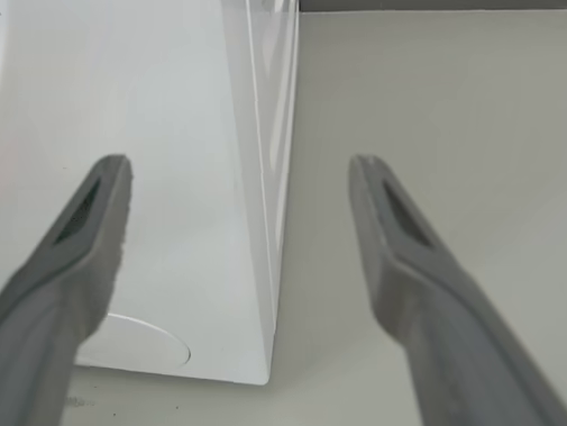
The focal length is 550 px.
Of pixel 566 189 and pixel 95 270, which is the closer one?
pixel 95 270

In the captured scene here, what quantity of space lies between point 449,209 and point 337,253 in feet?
0.426

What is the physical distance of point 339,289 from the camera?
0.550m

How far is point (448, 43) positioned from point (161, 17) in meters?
0.664

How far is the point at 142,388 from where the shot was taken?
49.6 cm

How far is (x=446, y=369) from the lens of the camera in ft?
0.247

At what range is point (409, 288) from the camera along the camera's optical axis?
8.7 centimetres

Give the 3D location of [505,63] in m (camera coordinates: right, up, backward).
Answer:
(0.290, 0.197, -0.735)

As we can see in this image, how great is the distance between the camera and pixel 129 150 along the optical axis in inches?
9.57

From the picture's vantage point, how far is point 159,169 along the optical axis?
253 mm

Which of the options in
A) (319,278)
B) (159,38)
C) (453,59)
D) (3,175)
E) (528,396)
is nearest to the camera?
(528,396)

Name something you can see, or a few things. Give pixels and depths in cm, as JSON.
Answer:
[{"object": "washing machine", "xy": [53, 21], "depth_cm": 18.8}]

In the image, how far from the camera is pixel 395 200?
99 millimetres

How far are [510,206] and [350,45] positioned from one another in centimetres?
32.1

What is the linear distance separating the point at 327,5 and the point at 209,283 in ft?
2.020

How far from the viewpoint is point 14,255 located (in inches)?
13.02

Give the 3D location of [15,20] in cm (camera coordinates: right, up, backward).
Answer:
(-9.9, 7.1, -18.9)

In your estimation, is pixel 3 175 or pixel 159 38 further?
pixel 3 175
